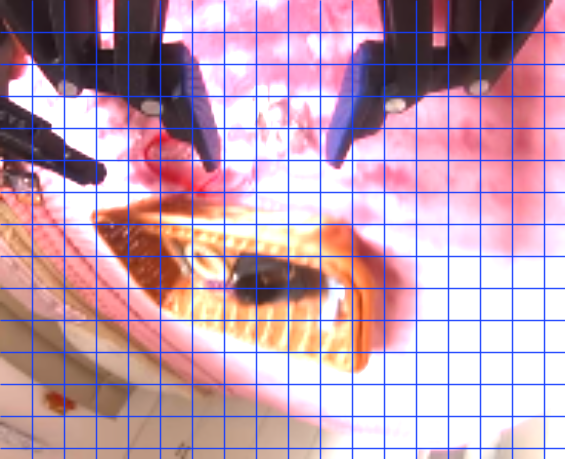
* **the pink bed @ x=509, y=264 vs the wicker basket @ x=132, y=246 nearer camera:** pink bed
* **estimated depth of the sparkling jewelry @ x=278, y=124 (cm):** 17.6
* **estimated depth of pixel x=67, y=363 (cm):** 122.5
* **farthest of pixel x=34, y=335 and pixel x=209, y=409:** pixel x=209, y=409
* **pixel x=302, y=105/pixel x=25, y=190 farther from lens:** pixel x=25, y=190
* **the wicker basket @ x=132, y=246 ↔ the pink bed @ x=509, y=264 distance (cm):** 38.0
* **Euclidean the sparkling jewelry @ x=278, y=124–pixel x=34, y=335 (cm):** 169.2
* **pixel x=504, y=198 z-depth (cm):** 14.0
